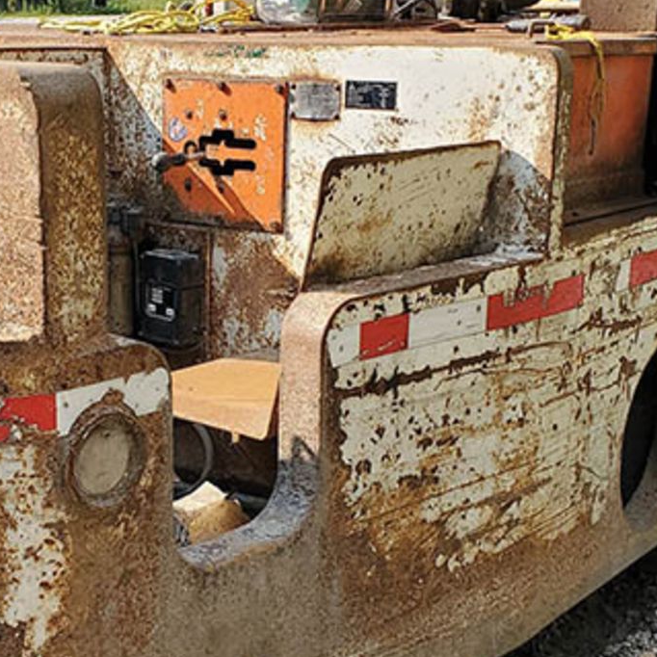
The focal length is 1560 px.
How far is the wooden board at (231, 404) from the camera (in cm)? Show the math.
Edges: (170, 399), (278, 399)
Physical size ≈ 22.2 cm
Apparent size = 278 − 170 = 108 px
Depth = focal length × physical size / apparent size = 1560 × 22.2 / 108 = 320.7 cm
